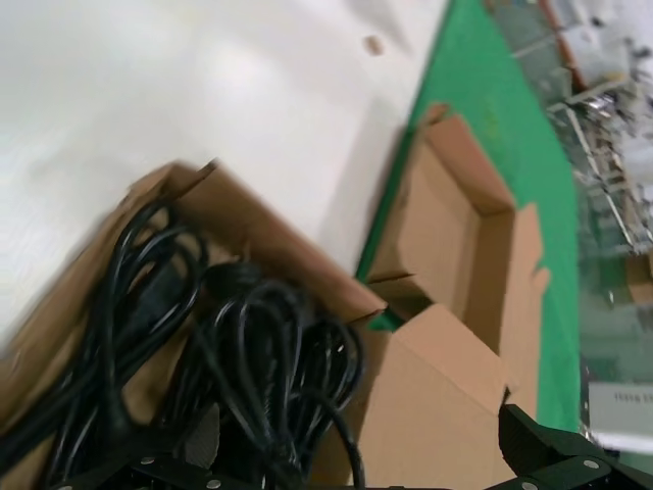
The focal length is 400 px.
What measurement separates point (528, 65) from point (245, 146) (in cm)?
428.2

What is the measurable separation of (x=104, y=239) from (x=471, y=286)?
443 mm

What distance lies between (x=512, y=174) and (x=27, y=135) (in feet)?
2.325

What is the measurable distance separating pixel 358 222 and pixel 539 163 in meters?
0.613

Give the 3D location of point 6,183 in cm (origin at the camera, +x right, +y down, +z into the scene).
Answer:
(-17.3, -3.5, 21.2)

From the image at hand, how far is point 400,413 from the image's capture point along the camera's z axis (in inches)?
12.35

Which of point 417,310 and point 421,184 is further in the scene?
point 421,184

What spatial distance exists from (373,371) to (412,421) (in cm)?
5.5

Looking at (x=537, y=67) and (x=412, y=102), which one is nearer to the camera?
(x=412, y=102)

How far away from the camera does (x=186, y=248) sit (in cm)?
25.4

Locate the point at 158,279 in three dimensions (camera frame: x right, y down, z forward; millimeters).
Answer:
(-100, 19, 235)

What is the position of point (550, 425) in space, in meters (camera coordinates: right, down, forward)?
(0.344, 0.276, 0.614)

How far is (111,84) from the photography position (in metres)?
0.262

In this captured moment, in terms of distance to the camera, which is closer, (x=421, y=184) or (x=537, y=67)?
(x=421, y=184)

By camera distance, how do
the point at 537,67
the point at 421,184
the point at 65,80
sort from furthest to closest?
the point at 537,67 > the point at 421,184 > the point at 65,80

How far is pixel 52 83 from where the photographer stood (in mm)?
238

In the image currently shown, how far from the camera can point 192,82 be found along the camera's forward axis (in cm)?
30.4

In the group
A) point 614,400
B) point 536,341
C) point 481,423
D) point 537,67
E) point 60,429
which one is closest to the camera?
point 60,429

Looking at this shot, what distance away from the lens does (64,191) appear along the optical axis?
0.755ft

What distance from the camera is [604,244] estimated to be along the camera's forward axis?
417.8cm

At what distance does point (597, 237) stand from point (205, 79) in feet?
15.459

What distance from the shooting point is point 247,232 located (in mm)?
273

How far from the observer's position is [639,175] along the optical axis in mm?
4372
